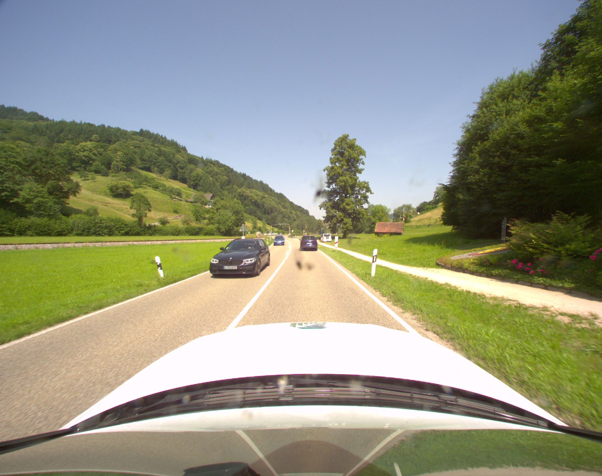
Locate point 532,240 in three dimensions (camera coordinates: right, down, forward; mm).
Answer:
(7137, 120, 7067)

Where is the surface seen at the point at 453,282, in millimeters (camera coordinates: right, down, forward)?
(4774, 1445, 7270)

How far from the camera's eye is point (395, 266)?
12071 mm

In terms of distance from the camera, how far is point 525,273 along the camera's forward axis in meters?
7.12

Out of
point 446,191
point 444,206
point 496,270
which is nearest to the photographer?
point 496,270

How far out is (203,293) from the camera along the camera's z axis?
6.13 metres

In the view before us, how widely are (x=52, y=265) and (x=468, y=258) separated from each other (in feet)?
86.6

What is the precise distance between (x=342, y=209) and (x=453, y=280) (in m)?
54.3

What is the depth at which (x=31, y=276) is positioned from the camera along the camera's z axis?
1163 cm

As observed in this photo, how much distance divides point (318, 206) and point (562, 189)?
182ft

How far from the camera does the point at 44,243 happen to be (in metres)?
33.5

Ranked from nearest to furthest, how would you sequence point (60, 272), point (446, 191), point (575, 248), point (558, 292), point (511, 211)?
point (558, 292), point (575, 248), point (60, 272), point (511, 211), point (446, 191)

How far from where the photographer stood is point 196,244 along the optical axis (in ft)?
148

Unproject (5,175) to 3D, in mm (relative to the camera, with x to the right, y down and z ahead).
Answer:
(-89454, -17897, 67231)

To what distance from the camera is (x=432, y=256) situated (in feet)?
48.8

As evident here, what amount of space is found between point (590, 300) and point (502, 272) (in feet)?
10.1

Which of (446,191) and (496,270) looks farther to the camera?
(446,191)

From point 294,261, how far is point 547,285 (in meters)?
11.1

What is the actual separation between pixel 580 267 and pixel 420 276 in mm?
3939

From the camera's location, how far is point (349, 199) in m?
58.0

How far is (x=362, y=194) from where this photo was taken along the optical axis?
212 feet

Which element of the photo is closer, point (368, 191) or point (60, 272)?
point (60, 272)

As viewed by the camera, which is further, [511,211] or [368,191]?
[368,191]
